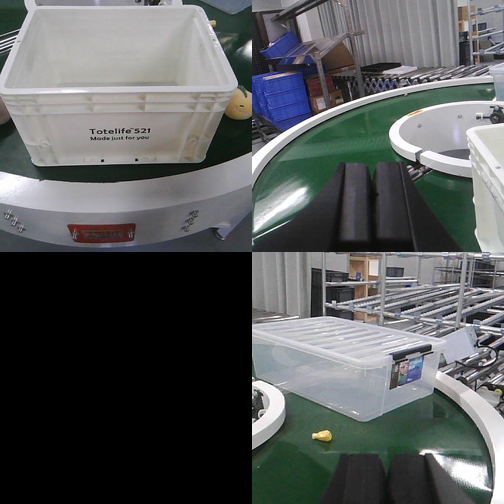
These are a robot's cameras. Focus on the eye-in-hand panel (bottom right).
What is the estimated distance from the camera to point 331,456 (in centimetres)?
80.1

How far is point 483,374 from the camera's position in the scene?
1566 mm

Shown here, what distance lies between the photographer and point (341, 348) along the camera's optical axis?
40.26 inches

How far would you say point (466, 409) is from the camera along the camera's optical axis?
1.045 m

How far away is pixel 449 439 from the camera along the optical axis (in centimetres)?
89.7

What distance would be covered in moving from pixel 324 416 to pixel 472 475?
0.424 m

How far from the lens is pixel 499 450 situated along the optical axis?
2.574 feet

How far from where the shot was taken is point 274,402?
0.985m

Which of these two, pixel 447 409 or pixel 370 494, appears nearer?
pixel 370 494

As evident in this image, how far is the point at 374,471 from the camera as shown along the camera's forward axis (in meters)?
0.108

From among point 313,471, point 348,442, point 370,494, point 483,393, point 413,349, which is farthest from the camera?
point 483,393

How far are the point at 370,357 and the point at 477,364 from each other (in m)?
0.905

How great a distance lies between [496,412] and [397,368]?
0.283 meters

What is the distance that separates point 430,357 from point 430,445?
330 mm

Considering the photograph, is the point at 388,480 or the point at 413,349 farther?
the point at 413,349

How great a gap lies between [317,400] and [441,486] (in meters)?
0.993

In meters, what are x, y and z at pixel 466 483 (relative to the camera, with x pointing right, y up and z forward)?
(0.173, -0.206, 0.723)

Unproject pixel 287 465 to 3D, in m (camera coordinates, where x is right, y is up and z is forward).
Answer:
(-0.183, -0.180, 0.766)

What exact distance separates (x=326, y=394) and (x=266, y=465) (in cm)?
31.5

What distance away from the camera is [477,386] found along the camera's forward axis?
1483 mm

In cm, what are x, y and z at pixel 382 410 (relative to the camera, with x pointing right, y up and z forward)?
(1.4, -8.9, 100.4)

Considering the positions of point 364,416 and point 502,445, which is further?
point 364,416

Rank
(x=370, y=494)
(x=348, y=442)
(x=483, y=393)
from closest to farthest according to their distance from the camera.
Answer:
(x=370, y=494), (x=348, y=442), (x=483, y=393)
